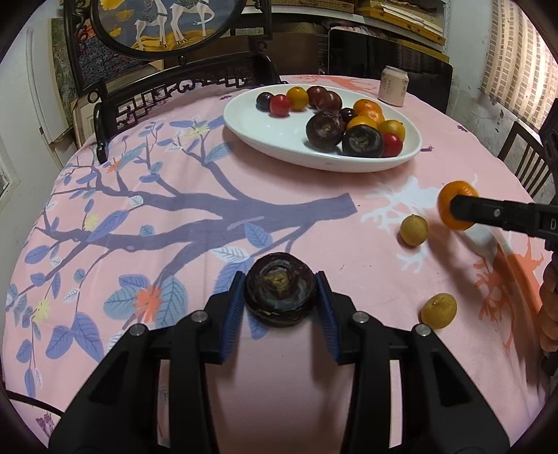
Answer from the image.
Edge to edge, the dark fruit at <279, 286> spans 1.4 inches.
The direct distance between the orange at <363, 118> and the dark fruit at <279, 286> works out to 8.2 inches.
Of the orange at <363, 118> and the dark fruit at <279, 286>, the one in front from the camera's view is the dark fruit.
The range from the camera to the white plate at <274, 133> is 9.6 inches.
